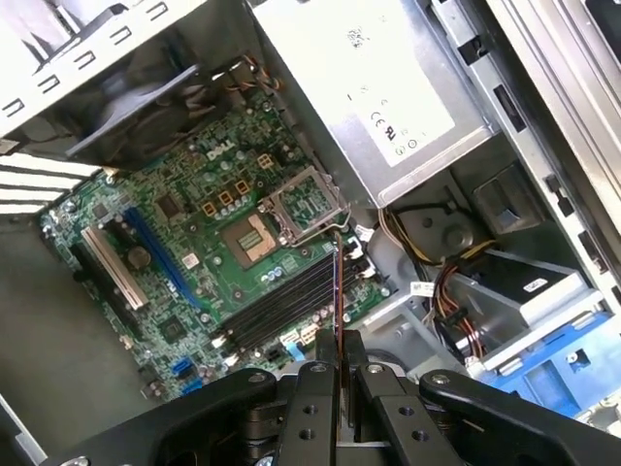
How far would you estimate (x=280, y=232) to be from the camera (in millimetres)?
355

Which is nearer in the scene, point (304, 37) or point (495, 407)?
point (495, 407)

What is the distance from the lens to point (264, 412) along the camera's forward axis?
10.4 centimetres

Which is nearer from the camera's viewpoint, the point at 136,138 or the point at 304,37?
the point at 304,37

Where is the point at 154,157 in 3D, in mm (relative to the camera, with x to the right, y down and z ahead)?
(-122, -62, 296)

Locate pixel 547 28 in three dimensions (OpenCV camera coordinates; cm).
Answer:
(11.8, -10.5, 19.0)

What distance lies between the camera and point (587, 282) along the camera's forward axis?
217 millimetres

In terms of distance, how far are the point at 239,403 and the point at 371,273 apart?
0.832 feet

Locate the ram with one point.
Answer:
(336, 290)

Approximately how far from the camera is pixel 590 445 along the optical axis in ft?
0.251

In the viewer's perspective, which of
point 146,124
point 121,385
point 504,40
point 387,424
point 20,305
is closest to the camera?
point 387,424

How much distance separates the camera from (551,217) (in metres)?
0.217

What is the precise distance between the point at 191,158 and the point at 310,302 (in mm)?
171

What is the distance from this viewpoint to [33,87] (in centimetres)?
19.1

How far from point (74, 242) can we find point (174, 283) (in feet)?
0.335

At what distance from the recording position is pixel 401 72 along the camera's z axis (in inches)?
8.20

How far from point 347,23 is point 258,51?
82 millimetres

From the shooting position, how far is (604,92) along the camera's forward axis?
0.638 feet
